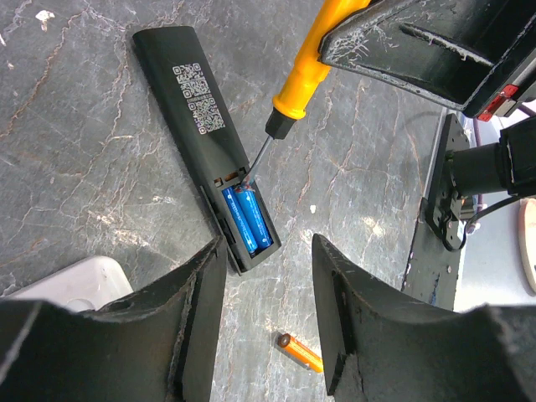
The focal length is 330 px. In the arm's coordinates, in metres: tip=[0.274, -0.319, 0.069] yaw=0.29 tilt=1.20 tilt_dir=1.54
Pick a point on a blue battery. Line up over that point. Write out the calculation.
Blue battery: at (248, 239)
Where the gripper would land: (203, 252)
Offset right in the picture ≈ 0.023 m
Offset up in the picture ≈ 0.008 m
Picture right, in the arm's axes = (cos(yaw), sin(yaw)) = (cos(0.29), sin(0.29)) = (0.958, 0.286)
Picture up, in the arm's axes = (-sin(yaw), cos(yaw)) = (-0.286, 0.958)
Move = offset right × picture right + offset up × picture up = 0.023 × (0.958, 0.286) + 0.008 × (-0.286, 0.958) = (0.020, 0.014) m
Target = tip + move = (0.274, -0.319) + (0.020, 0.014) = (0.294, -0.305) m
Distance to move = √(0.020² + 0.014²) = 0.024 m
Already lined up (within 0.02 m)? 0.024 ≥ 0.02, so no
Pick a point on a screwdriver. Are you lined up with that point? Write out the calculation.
Screwdriver: at (307, 73)
Where the gripper would land: (203, 252)
Offset right in the picture ≈ 0.005 m
Offset up in the picture ≈ 0.077 m
Picture right, in the arm's axes = (cos(yaw), sin(yaw)) = (cos(0.29), sin(0.29)) = (0.958, 0.286)
Picture up, in the arm's axes = (-sin(yaw), cos(yaw)) = (-0.286, 0.958)
Move = offset right × picture right + offset up × picture up = 0.005 × (0.958, 0.286) + 0.077 × (-0.286, 0.958) = (-0.017, 0.075) m
Target = tip + move = (0.274, -0.319) + (-0.017, 0.075) = (0.257, -0.244) m
Distance to move = √((-0.017)² + 0.075²) = 0.077 m
Lined up (within 0.02 m)? 0.077 ≥ 0.02, so no
